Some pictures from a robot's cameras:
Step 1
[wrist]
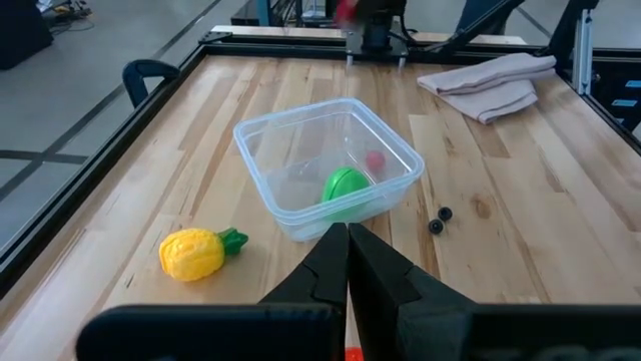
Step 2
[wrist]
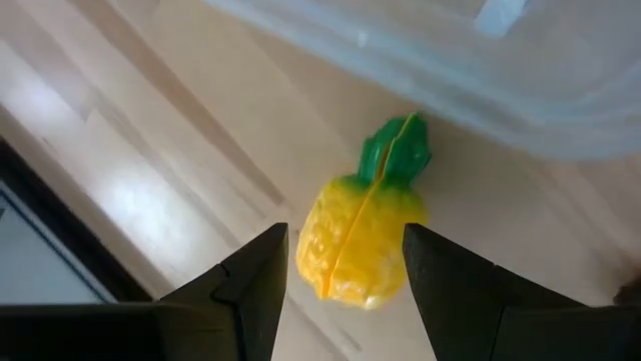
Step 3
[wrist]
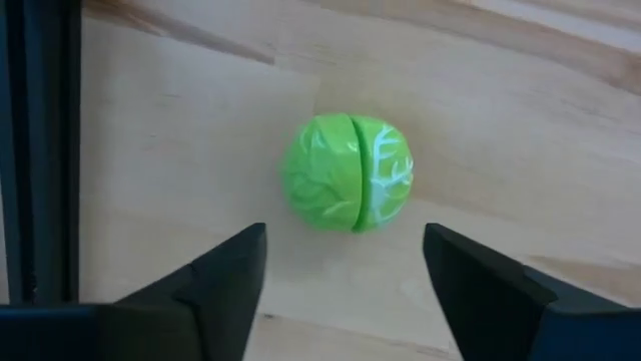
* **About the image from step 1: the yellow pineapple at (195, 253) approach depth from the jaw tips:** 6.1 inches.
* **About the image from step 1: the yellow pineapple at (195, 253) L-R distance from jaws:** Left by 4.9 inches.
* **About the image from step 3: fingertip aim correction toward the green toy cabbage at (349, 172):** Left by 0.0 inches, then up by 0.7 inches.
